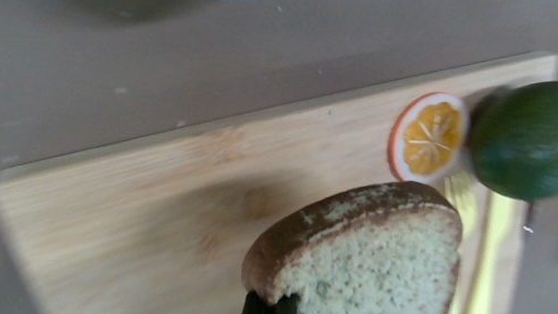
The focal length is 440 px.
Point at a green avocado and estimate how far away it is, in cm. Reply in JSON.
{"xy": [542, 140], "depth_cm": 23.0}
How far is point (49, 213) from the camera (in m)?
0.185
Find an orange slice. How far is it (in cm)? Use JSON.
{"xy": [428, 135], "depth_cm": 25.5}
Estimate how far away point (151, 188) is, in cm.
20.0
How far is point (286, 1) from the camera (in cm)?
20.9
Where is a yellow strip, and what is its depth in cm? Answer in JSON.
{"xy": [490, 250], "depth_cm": 33.0}
